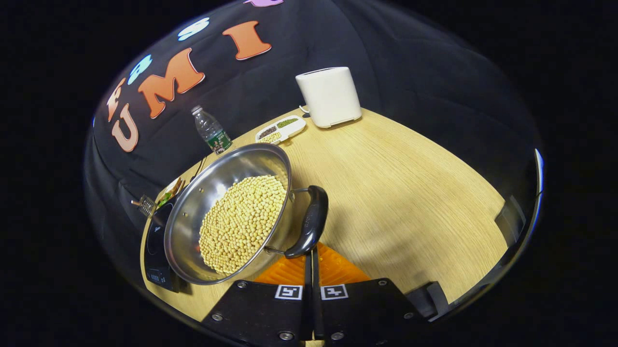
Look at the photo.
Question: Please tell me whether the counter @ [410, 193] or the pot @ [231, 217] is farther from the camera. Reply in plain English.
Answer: Between the counter @ [410, 193] and the pot @ [231, 217], the object deeper in the scene is the pot.

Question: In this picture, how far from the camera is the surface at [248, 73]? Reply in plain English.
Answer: From where the picture was taken, the surface at [248, 73] is about 441 mm away.

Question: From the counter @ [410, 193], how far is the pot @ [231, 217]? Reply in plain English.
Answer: The straight-line distance between the counter @ [410, 193] and the pot @ [231, 217] is 258 mm.

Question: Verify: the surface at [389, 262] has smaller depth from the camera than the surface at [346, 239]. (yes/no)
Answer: Yes.

